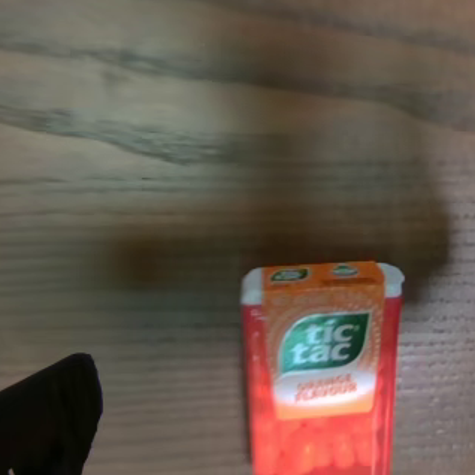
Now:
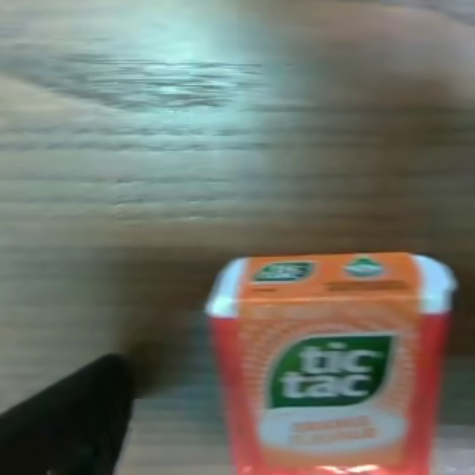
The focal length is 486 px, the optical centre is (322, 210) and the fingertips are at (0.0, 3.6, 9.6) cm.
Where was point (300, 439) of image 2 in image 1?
[304, 395]
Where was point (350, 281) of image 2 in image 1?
[336, 279]
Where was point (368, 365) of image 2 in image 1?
[350, 335]
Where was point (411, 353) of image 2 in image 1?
[379, 325]
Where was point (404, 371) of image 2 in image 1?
[375, 339]
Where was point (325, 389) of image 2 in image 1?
[321, 355]
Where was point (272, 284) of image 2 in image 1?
[285, 282]
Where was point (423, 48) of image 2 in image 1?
[375, 125]
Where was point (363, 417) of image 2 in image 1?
[347, 375]
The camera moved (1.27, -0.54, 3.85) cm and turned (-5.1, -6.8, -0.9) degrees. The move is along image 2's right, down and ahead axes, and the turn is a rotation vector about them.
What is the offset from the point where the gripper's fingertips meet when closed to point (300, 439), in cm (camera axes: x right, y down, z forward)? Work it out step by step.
In image 1: (304, 395)
Lens distortion: small
With the camera's turn undone = (304, 395) rotated by (5.1, 6.8, 0.9) degrees = (359, 347)
Shift in y = 347 - 439 = -92 px
Pixels from centre = 347 - 210 = 137 px
Depth = (focal length · move down - pixels from centre · move ahead) / shift = (486 · (-0.54) - 137 · 3.85) / (-92) = (-262.44 - 527.45) / (-92) = -789.89 / (-92) = 8.6 cm
Right of the camera = (x - centre x) · depth / focal length = (300 - 322) · 8.6 / 486 = -0.4 cm
Down from the camera = (y - centre y) · depth / focal length = (439 - 210) · 8.6 / 486 = 4.1 cm
From the fingertips = (right, down, depth) - fingertips = (-0.4, 4.1, 8.6) - (0.0, 3.6, 9.6) = (-0.4, 0.5, -1.0) cm
Between the fingers? yes
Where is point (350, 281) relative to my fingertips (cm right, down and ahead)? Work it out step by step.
In image 1: (336, 279)
Lens distortion: small
With the camera's turn undone = (336, 279) rotated by (5.1, 6.8, 0.9) degrees = (393, 236)
Shift in y = 236 - 281 = -45 px
Pixels from centre = 236 - 210 = 26 px
Depth = (focal length · move down - pixels from centre · move ahead) / shift = (486 · (-0.54) - 26 · 3.85) / (-45) = (-262.44 - 100.1) / (-45) = -362.54 / (-45) = 8.1 cm
Right of the camera = (x - centre x) · depth / focal length = (350 - 322) · 8.1 / 486 = 0.5 cm
Down from the camera = (y - centre y) · depth / focal length = (281 - 210) · 8.1 / 486 = 1.2 cm
From the fingertips = (right, down, depth) - fingertips = (0.5, 1.2, 8.1) - (0.0, 3.6, 9.6) = (0.5, -2.4, -1.5) cm
Between the fingers? no
